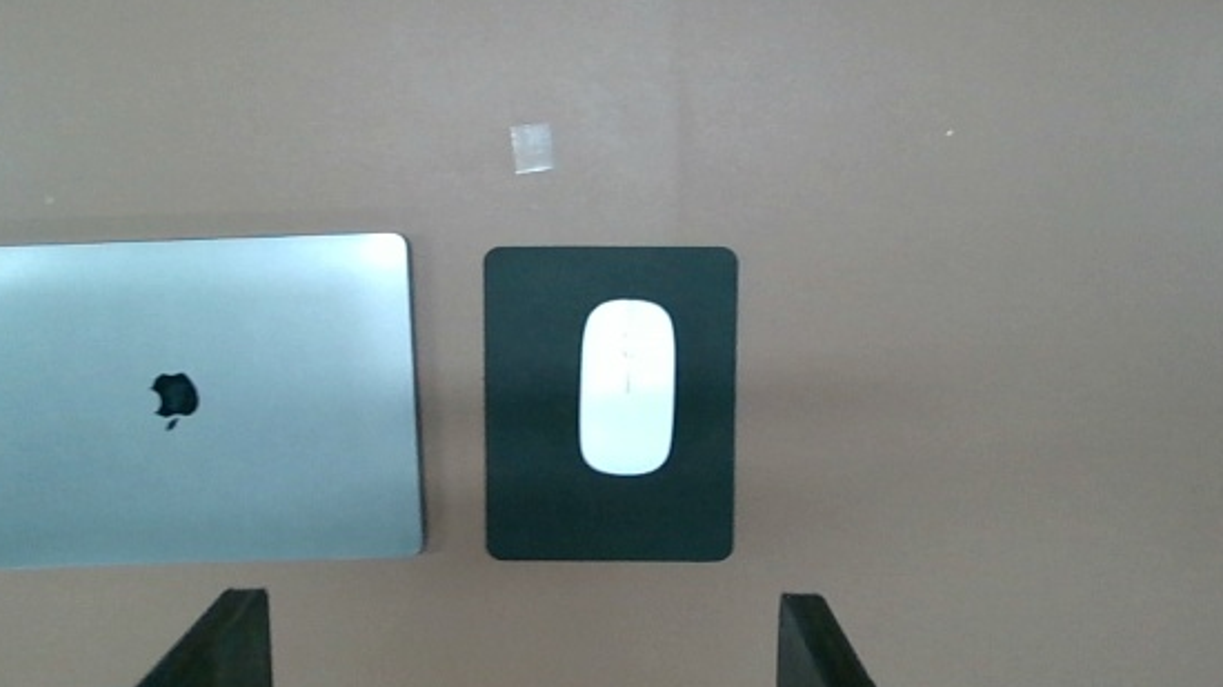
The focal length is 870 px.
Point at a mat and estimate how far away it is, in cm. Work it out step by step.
Location: (532, 512)
Edge pixels: (610, 247), (610, 561)
Span in the image = 561 - 247 = 314 px
Physical span ≈ 20.8 cm
Depth = focal length · physical span / span in the image = 870 · 20.8 / 314 = 57.6 cm
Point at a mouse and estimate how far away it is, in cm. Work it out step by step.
Location: (623, 385)
Edge pixels: (627, 301), (627, 474)
Span in the image = 474 - 301 = 173 px
Physical span ≈ 11.4 cm
Depth = focal length · physical span / span in the image = 870 · 11.4 / 173 = 57.3 cm
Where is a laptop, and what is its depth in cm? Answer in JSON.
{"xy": [176, 399], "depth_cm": 55.7}
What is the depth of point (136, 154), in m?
0.55
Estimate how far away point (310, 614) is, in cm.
57.7
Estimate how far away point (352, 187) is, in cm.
55.2
